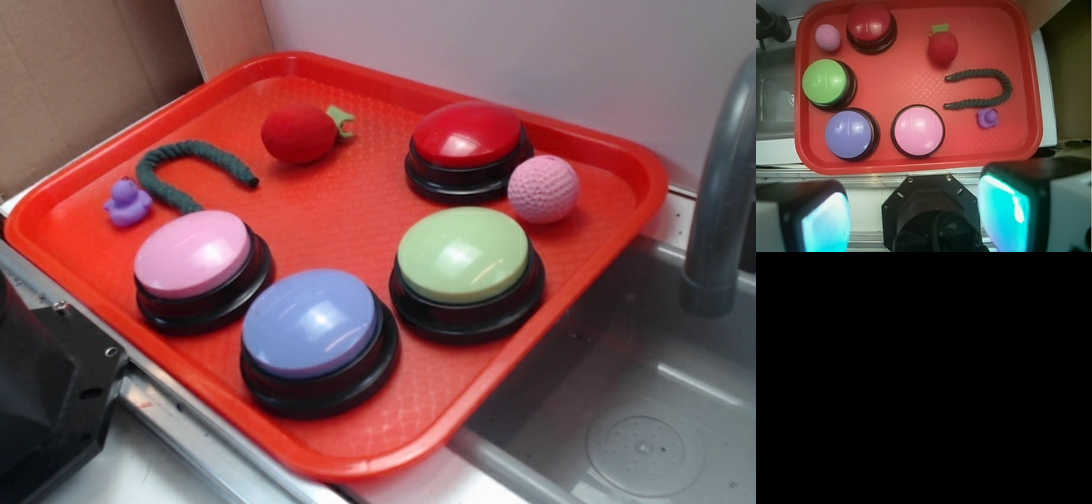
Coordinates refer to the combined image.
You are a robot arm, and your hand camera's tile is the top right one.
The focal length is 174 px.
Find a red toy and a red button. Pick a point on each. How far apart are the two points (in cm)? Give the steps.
Red toy: pixel (942, 48), depth ~ 26.2 cm
Red button: pixel (869, 21), depth ~ 26.3 cm
Offset in the image plane ~ 12.2 cm
Depth offset = 26.3 - 26.2 = 0.1 cm
Distance = sqrt(offset in the image plane**2 + depth offset**2) = sqrt(12.2**2 + 0.1**2) = 12.2 cm
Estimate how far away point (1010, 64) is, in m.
0.293
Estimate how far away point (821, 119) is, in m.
0.290
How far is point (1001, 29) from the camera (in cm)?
29.7
